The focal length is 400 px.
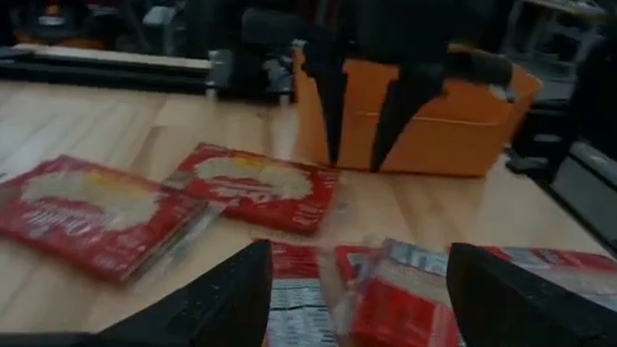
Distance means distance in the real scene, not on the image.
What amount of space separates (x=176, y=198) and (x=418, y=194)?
0.811ft

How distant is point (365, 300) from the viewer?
0.23 m

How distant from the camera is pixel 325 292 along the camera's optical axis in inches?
9.93

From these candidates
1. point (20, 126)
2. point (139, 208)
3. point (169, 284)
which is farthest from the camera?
point (20, 126)

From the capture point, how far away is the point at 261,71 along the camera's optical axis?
62.1 cm

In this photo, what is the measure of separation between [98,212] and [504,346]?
319 mm

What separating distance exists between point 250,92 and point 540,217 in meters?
0.43

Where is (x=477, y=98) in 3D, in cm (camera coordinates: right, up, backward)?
(22.8, 10.1, -53.5)

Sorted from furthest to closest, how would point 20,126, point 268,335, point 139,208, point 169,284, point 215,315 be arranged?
1. point 20,126
2. point 139,208
3. point 169,284
4. point 268,335
5. point 215,315

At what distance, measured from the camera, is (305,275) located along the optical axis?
0.26m

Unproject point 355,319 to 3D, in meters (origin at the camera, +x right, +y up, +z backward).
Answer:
(0.027, -0.083, -0.225)

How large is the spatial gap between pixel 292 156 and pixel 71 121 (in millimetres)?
268

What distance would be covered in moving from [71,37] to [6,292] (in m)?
2.76

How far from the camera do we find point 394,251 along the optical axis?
0.909 ft

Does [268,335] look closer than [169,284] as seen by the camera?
Yes

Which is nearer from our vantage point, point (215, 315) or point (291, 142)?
point (215, 315)

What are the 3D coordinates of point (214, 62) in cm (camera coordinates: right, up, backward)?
(-14.0, 16.5, -61.9)

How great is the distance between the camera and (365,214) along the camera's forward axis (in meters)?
0.39

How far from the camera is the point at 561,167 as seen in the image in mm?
737

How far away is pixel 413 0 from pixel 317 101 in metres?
0.23

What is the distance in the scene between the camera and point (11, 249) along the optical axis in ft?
0.99

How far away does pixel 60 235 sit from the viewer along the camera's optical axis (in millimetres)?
294

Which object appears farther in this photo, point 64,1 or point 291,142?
point 64,1
